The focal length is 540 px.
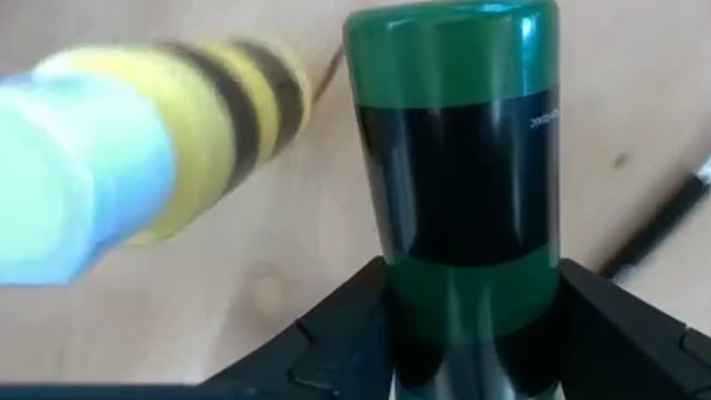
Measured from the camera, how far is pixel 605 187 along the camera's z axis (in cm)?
15.3

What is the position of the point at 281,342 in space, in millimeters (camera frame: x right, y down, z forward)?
(-9, 18, 71)

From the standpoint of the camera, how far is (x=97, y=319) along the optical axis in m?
0.194

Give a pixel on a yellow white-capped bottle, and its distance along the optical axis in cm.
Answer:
(132,157), 7.7 cm

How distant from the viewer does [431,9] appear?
0.072m

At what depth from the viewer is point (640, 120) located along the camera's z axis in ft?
0.479

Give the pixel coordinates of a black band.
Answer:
(458, 200)

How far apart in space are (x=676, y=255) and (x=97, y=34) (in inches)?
7.28

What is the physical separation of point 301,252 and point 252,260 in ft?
0.053

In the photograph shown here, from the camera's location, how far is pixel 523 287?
0.268 feet

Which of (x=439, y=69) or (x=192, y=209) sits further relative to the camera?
(x=192, y=209)

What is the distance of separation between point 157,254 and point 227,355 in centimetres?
4.2

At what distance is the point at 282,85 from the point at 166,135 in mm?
53

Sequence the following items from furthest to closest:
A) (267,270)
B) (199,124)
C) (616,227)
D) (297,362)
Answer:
1. (267,270)
2. (616,227)
3. (199,124)
4. (297,362)

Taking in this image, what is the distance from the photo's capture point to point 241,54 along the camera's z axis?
0.420 feet

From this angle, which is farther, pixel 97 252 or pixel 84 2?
pixel 84 2

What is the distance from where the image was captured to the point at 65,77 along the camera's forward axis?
7.8 cm

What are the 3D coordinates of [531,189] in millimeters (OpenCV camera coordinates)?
(26, -2, 78)

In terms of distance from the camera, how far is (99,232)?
0.240 ft
